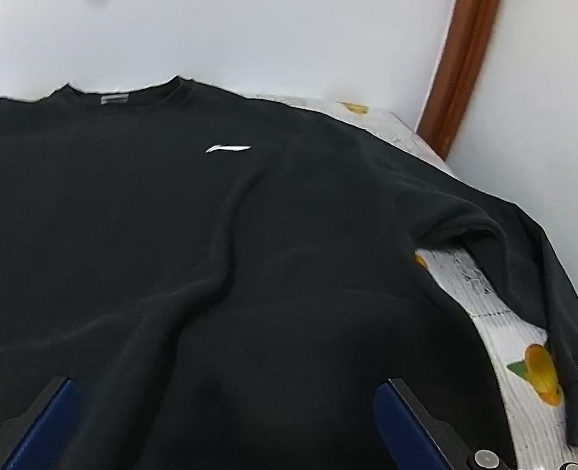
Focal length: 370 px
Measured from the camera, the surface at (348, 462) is 6.2 in away.
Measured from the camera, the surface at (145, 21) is 16.7 in away.
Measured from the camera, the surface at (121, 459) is 5.2 in away.
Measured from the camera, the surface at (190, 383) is 6.8 in away.
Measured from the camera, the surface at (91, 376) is 6.1 in away.
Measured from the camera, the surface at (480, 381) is 6.9 in away.
